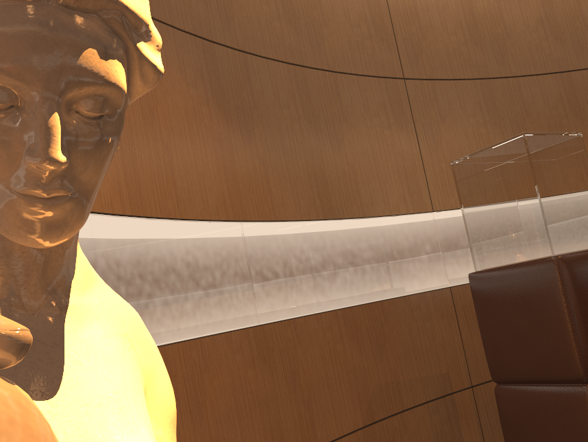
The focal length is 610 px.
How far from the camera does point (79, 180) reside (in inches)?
18.5

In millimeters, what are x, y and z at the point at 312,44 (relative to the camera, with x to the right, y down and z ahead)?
(92, -861, 2979)

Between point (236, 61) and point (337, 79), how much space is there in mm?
658

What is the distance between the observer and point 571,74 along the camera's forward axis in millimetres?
3748

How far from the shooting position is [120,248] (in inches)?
70.6

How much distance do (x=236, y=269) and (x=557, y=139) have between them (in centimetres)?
143

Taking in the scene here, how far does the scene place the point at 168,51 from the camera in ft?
7.33

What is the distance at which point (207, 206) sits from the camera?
221cm

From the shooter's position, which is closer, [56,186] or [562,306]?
[56,186]

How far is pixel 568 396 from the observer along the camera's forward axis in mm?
2303

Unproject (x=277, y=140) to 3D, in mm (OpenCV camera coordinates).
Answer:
(-73, -349, 2642)

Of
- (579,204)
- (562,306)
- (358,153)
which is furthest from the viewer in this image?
(358,153)

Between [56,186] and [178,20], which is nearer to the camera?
[56,186]

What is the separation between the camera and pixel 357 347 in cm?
269

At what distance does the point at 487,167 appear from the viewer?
2578mm

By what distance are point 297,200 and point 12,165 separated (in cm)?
221

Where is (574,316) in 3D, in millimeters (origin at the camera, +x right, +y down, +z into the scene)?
(1054, 359, 2277)

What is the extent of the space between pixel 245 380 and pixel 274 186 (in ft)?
2.70

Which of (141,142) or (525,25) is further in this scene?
(525,25)

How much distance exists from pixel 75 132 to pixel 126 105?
7 centimetres

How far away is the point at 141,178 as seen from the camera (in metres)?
1.95

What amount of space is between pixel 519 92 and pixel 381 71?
0.96 metres

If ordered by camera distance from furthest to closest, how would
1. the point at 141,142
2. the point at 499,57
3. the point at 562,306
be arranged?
the point at 499,57
the point at 562,306
the point at 141,142
